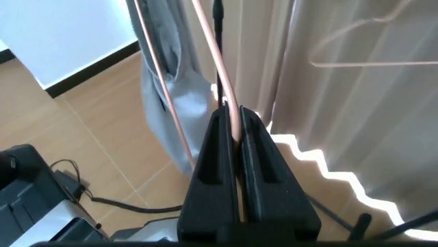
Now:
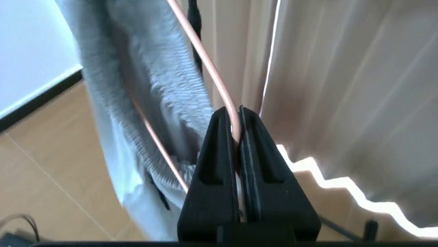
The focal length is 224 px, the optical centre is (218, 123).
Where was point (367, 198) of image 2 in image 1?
[366, 194]
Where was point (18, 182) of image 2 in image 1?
[68, 135]
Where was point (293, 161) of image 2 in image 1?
[302, 151]
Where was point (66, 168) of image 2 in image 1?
[104, 129]
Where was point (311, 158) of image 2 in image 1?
[319, 150]
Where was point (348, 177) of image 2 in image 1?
[351, 172]
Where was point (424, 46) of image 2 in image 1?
[420, 50]
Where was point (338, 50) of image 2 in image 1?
[344, 47]
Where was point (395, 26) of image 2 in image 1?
[394, 29]
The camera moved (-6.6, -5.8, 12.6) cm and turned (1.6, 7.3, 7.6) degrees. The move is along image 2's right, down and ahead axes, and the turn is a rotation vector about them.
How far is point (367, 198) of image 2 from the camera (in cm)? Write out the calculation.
In image 1: (366, 194)
Lens distortion: small
Corrected for the turn = (366, 194) rotated by (-1.6, -7.3, -7.6) degrees = (337, 178)
Disparity in x = 337 − 367 = -30 px
Pixels from centre = 337 − 218 = 119 px
Depth = (focal length × move right − pixels from centre × move ahead) / disparity = (224 × (-6.6) − 119 × 12.6) / (-30) = (-1478.4 − 1499.4) / (-30) = -2977.8 / (-30) = 99.3 cm
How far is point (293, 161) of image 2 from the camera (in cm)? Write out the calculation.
In image 1: (302, 151)
Lens distortion: small
Corrected for the turn = (302, 151) rotated by (-1.6, -7.3, -7.6) degrees = (274, 147)
Disparity in x = 274 − 293 = -19 px
Pixels from centre = 274 − 218 = 56 px
Depth = (focal length × move right − pixels from centre × move ahead) / disparity = (224 × (-6.6) − 56 × 12.6) / (-19) = (-1478.4 − 705.6) / (-19) = -2184 / (-19) = 114.9 cm
